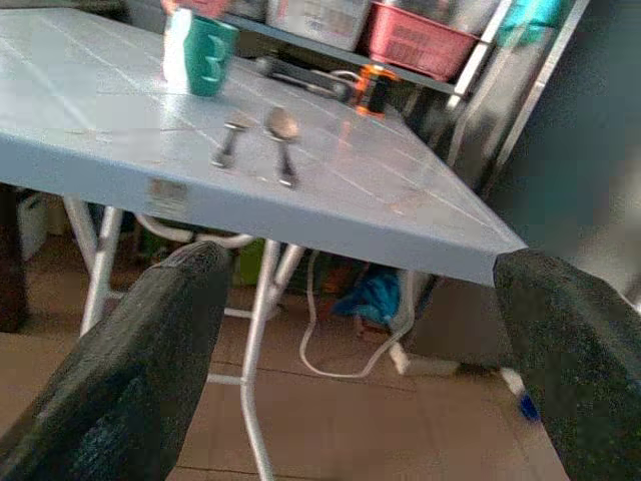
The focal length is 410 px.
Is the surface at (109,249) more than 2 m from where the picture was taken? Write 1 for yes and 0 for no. 0
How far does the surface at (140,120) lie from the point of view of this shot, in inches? 16.6 in.
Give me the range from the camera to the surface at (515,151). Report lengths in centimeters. 94.8 cm.
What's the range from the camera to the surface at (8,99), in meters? 0.365 m.
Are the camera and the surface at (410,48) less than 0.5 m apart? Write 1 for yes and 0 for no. 0
